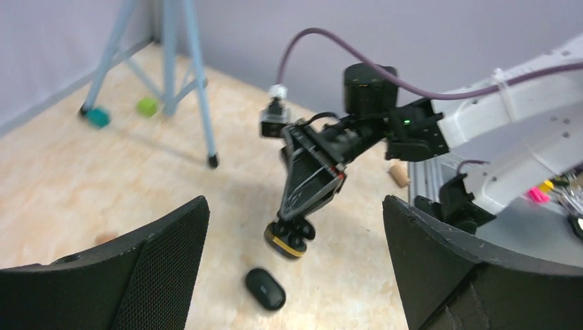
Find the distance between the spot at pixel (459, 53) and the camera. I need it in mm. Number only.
631
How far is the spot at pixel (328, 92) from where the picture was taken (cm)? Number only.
77.0
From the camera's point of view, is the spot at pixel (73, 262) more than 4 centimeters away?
yes
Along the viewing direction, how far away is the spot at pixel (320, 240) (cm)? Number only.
51.5
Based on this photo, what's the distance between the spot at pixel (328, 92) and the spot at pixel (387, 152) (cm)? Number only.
39.7
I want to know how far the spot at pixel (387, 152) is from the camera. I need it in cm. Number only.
41.4
